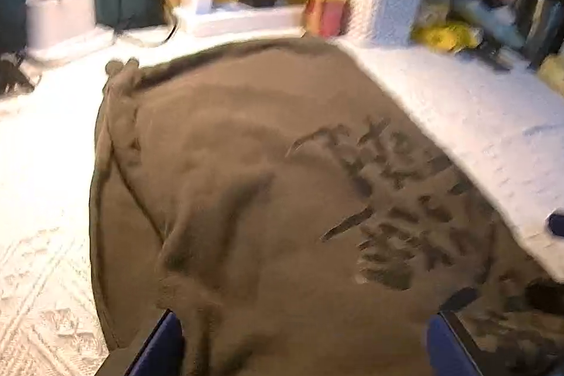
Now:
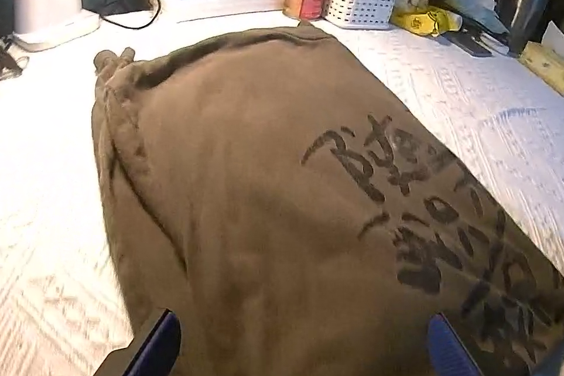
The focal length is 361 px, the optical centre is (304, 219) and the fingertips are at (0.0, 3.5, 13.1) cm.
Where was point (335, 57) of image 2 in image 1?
[339, 64]
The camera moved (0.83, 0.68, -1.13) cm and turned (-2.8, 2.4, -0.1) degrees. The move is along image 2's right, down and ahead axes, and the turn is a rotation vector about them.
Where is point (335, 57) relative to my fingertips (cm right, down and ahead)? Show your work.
In image 1: (339, 64)
Lens distortion: too large to triangulate
Depth ≈ 30.5 cm
Right of the camera ≈ 2.8 cm
Down from the camera ≈ -14.8 cm
From the fingertips = (right, down, depth) − fingertips = (2.8, -14.8, 30.5) − (0.0, 3.5, 13.1) = (2.8, -18.3, 17.4) cm
Between the fingers? no
